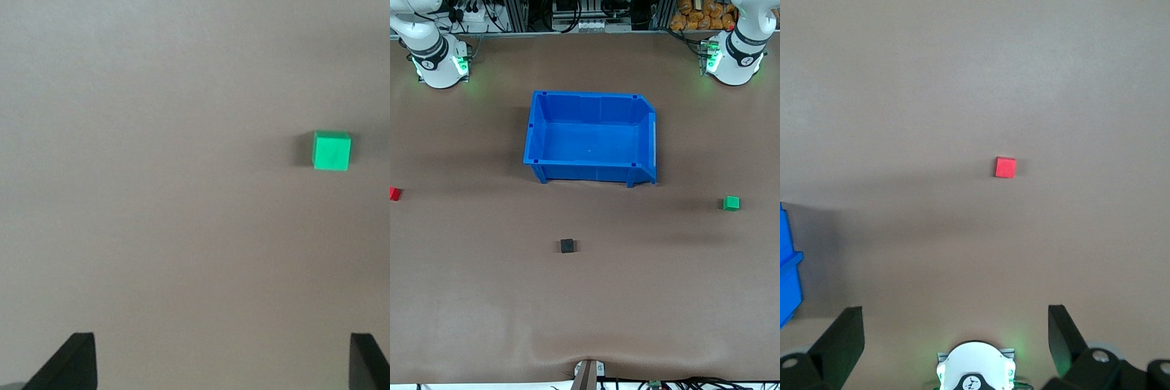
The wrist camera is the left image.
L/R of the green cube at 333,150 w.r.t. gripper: Right.
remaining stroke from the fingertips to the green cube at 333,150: 304 mm.
